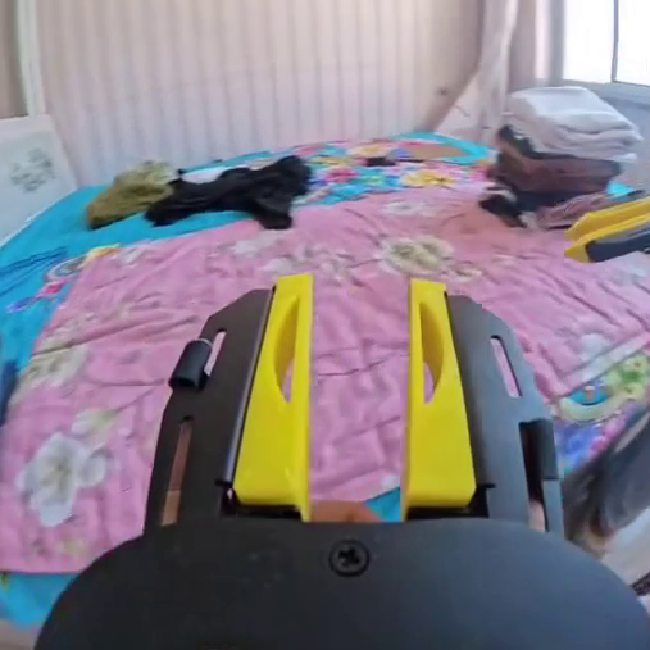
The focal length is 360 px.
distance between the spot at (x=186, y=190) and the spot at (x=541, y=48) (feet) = 8
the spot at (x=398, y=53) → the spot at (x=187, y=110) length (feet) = 5
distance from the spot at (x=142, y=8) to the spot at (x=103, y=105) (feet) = 2
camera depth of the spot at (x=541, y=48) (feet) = 6
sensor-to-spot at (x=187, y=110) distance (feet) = 6
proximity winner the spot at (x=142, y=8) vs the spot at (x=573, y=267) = spot at (x=573, y=267)
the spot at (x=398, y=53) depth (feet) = 7
